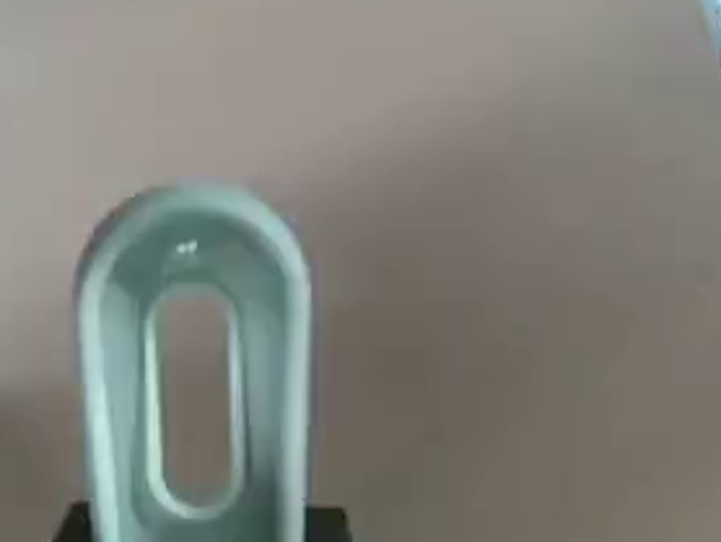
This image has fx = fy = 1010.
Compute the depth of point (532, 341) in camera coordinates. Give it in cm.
I'd estimate 53.2 centimetres.
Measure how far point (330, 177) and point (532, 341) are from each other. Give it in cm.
Just about 13.8 centimetres.
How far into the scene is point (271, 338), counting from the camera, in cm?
Point (271, 338) sits about 14.7 centimetres away.
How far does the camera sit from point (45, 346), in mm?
The camera is 459 millimetres from point (45, 346).
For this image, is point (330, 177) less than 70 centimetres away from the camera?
yes
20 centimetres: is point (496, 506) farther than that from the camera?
yes
